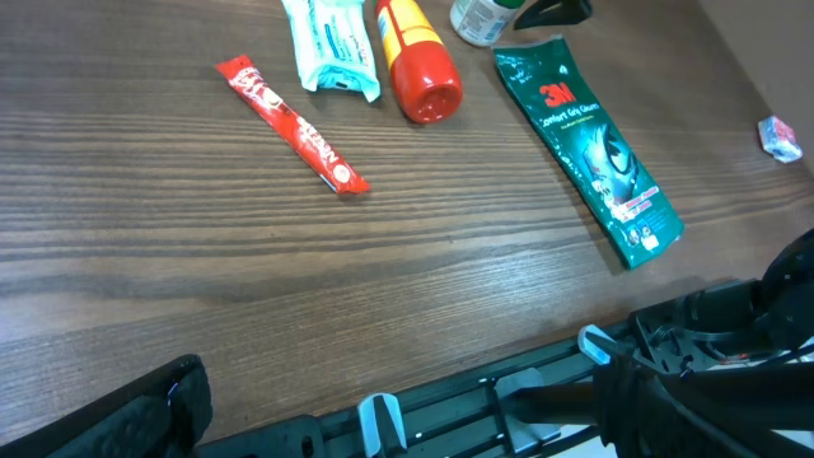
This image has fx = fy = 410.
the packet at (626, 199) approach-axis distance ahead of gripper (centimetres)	35.7
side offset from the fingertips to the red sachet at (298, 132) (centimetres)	left by 8.8
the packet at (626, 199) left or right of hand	right
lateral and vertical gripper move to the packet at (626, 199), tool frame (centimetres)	right by 24.3, down by 9.8
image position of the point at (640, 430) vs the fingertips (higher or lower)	lower
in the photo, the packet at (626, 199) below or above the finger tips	above
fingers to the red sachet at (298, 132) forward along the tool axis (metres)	0.259
